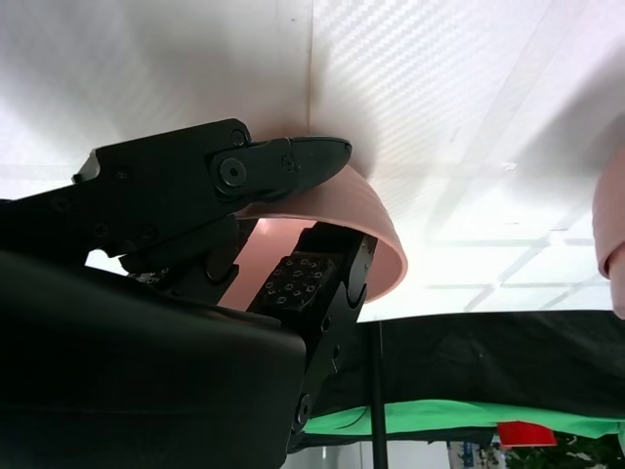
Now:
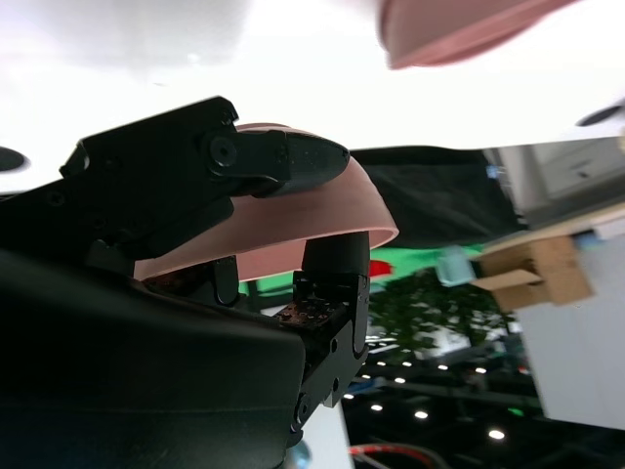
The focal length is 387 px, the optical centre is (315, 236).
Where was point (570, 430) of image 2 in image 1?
out of view
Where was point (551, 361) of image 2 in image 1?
out of view
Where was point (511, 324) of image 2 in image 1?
out of view
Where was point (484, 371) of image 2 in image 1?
out of view
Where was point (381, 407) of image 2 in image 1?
out of view
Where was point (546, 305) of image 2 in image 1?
out of view
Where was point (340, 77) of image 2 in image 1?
[511, 251]
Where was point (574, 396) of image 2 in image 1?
out of view
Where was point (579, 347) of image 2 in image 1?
out of view
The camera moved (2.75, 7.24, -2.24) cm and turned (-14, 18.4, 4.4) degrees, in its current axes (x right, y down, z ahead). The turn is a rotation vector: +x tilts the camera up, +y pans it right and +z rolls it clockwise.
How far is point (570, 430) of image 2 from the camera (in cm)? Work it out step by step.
Match in image 1: out of view, so can't triangulate
Depth ≈ 357.5 cm
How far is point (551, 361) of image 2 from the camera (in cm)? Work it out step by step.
Match in image 1: out of view, so can't triangulate
Depth ≈ 205.4 cm
